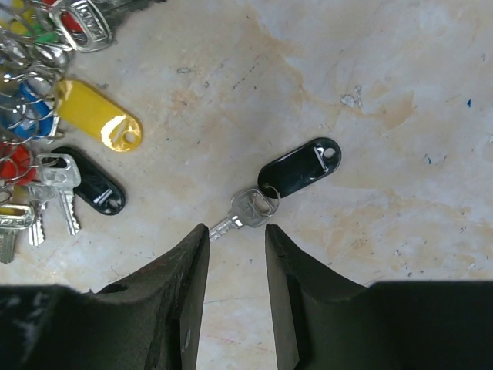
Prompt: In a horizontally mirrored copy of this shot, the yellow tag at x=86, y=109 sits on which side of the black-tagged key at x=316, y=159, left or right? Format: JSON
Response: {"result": "right"}

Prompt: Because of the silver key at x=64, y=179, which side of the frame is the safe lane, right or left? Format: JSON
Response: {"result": "right"}

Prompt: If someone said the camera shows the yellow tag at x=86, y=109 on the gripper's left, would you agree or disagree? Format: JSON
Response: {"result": "agree"}

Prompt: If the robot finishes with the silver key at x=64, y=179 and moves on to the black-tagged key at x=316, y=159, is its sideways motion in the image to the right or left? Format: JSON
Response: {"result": "right"}

